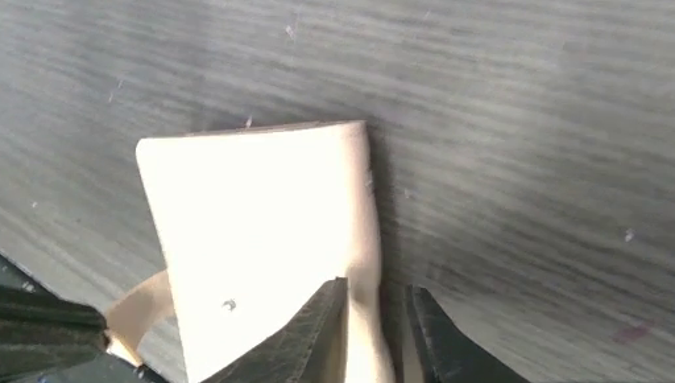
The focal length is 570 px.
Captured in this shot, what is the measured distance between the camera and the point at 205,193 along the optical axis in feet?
0.550

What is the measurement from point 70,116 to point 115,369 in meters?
0.122

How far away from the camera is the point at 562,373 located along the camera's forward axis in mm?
133

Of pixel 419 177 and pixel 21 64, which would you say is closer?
pixel 419 177

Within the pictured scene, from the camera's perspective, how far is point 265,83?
0.578 feet

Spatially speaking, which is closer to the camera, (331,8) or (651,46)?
(651,46)

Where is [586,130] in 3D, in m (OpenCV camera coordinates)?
(0.053, -0.013, 0.119)

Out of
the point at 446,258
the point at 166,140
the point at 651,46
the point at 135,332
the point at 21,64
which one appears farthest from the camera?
the point at 21,64

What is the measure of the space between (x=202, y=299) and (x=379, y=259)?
61mm

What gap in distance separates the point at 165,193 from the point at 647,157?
0.131 meters

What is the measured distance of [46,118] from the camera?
0.877ft

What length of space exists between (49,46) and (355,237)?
0.176 meters

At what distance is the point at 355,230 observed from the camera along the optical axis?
0.493 ft

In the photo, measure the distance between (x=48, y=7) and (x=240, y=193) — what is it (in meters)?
0.144

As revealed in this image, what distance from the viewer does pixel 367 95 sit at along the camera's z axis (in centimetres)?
15.3

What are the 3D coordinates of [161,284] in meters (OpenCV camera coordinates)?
(-0.062, 0.033, 0.204)

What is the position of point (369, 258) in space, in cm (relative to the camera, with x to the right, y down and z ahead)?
(0.9, 1.8, 15.3)

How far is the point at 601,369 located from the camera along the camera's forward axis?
126 millimetres

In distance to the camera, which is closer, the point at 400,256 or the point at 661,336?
the point at 661,336

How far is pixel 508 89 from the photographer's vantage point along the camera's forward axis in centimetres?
12.8

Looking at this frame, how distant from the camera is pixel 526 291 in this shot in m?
0.135

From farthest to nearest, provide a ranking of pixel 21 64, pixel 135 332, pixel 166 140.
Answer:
pixel 21 64
pixel 135 332
pixel 166 140
